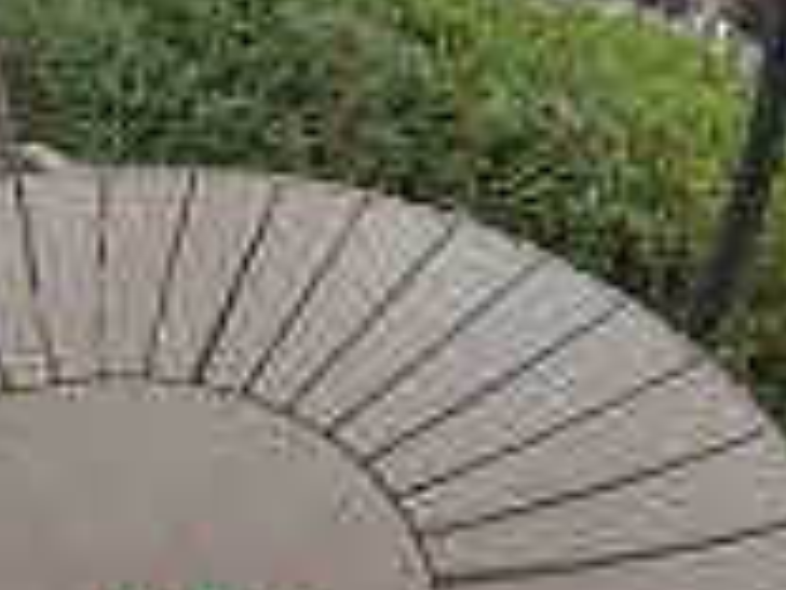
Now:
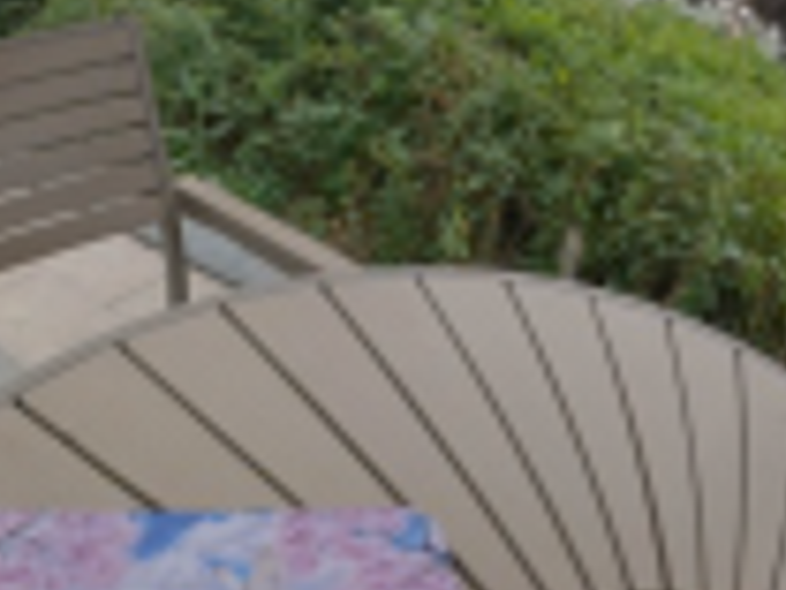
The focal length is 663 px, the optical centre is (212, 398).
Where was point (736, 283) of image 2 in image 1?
[624, 244]
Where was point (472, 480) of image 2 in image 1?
[48, 293]
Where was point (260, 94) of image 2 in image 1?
[178, 90]
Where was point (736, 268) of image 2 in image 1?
[624, 229]
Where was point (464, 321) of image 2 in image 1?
[128, 199]
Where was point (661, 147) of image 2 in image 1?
[553, 120]
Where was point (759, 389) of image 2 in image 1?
[464, 251]
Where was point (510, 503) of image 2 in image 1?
[71, 306]
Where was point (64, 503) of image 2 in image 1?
out of view
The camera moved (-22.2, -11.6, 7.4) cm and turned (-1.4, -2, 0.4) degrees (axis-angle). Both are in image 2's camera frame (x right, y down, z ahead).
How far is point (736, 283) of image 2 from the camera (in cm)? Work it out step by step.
Match in image 1: (624, 244)
Lens distortion: too large to triangulate
Estimated depth ≈ 112.3 cm
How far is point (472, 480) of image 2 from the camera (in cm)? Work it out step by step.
Match in image 1: (48, 293)
Lens distortion: too large to triangulate
Estimated depth ≈ 32.3 cm
